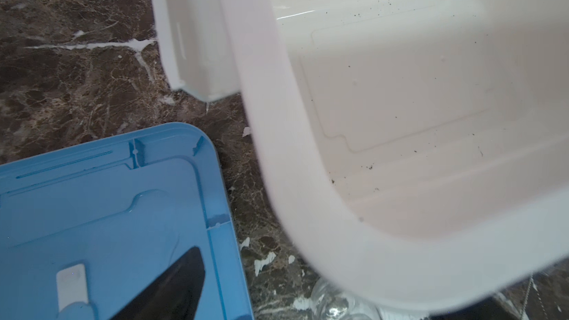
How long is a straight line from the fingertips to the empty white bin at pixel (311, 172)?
0.059 m.

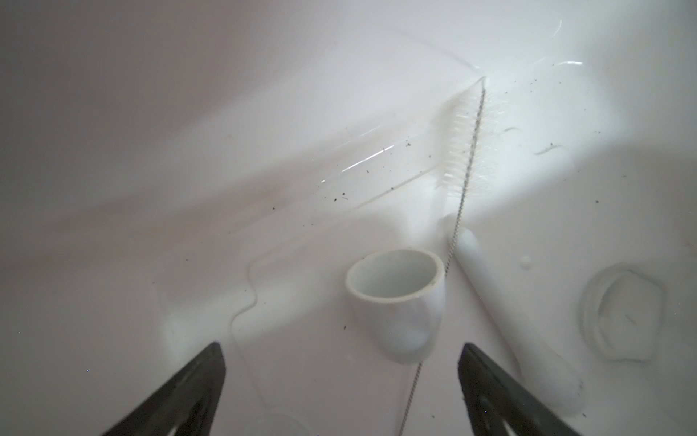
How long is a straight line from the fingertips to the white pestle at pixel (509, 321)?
0.097 m.

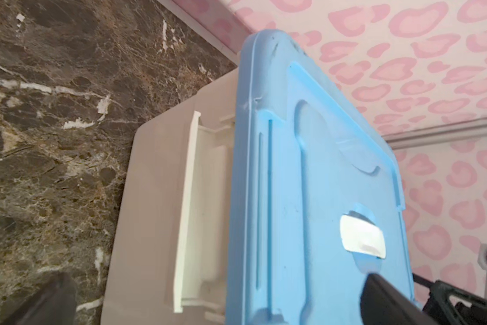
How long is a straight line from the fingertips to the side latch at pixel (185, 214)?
0.059 m.

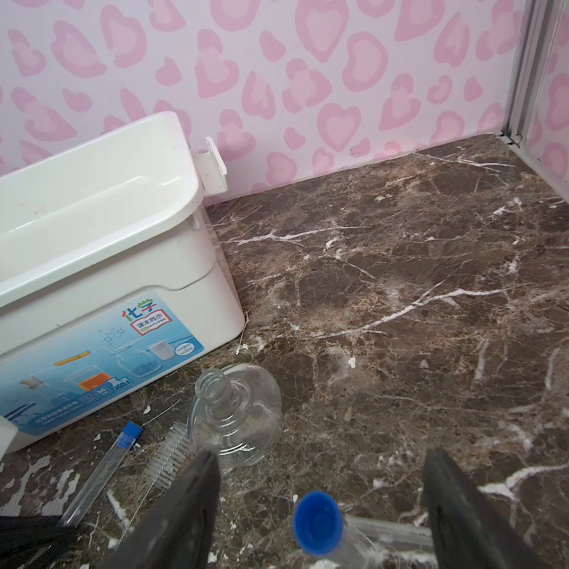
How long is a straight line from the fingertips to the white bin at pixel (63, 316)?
0.248 m.

